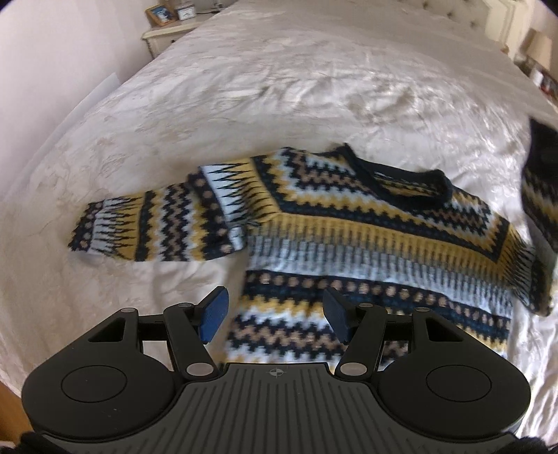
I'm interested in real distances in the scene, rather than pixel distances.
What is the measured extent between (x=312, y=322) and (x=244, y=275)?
0.328ft

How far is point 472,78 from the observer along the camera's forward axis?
1.945ft

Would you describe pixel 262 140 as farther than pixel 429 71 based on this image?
No

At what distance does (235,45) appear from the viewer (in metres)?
0.665

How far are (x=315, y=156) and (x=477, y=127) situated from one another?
46.6 cm

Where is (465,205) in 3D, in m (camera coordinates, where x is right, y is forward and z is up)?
(0.310, 0.340, 0.044)

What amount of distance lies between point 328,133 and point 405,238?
0.226 metres

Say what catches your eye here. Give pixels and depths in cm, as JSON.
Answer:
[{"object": "bed", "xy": [314, 87], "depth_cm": 50.8}]

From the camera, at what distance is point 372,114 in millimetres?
458

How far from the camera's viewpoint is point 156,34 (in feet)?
3.741

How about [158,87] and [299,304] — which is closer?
[299,304]

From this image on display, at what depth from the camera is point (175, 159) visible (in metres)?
0.407

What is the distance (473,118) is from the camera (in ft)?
1.542

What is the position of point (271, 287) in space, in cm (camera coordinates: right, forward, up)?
(-0.6, 29.6, -6.3)

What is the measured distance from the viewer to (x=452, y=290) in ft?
0.894

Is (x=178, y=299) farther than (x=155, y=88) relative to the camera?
No

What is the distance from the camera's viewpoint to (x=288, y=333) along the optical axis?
0.272 m

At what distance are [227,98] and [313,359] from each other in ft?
1.653
